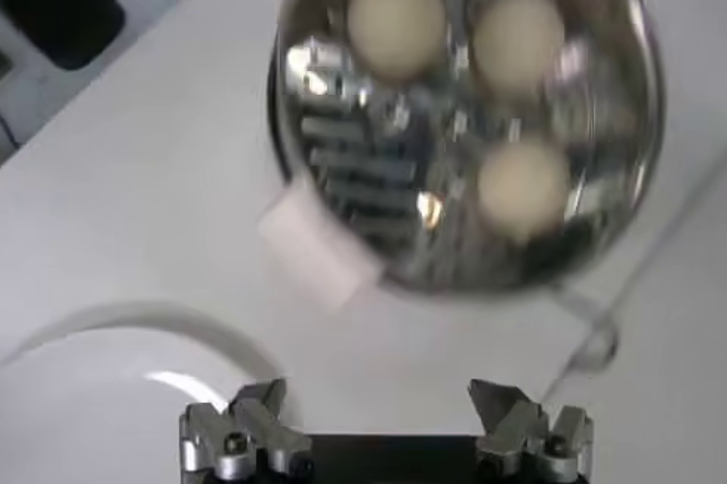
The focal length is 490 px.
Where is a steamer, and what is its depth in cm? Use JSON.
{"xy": [366, 165], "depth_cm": 38.3}
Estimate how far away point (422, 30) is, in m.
0.35
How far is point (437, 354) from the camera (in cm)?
55.3
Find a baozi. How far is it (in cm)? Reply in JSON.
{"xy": [524, 184], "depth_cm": 37.1}
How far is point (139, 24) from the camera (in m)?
0.93
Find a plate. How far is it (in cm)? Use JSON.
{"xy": [71, 401], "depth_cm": 45.4}
